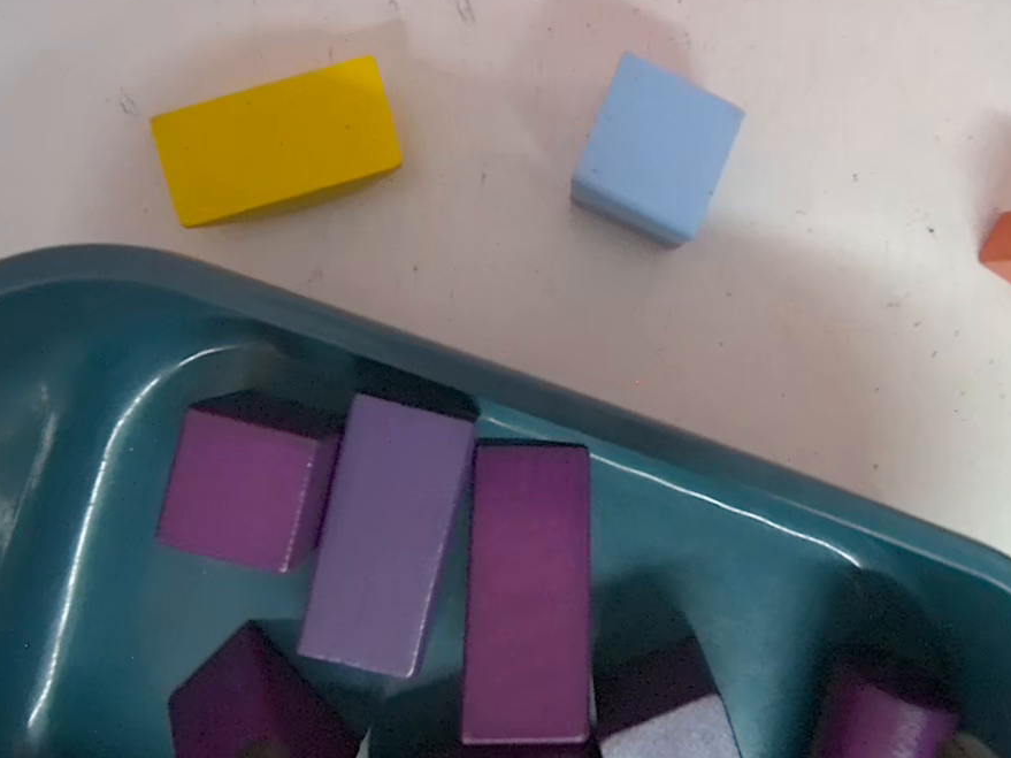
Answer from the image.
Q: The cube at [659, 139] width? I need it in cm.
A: About 2.9cm.
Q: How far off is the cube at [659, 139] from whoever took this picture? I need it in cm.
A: Somewhere near 16.9cm.
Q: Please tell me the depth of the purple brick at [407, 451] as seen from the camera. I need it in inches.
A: Estimated at 7.1in.
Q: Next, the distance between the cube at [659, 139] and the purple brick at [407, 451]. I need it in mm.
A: Looks like 88mm.
